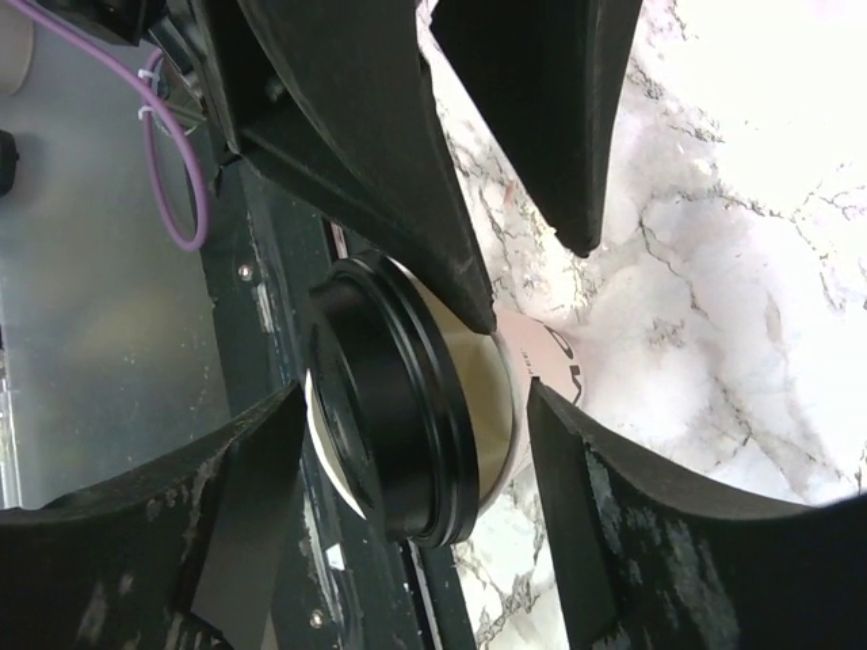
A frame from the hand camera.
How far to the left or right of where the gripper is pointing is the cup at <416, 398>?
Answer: right by 0.001 m
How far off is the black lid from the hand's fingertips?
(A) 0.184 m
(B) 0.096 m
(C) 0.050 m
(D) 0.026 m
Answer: D
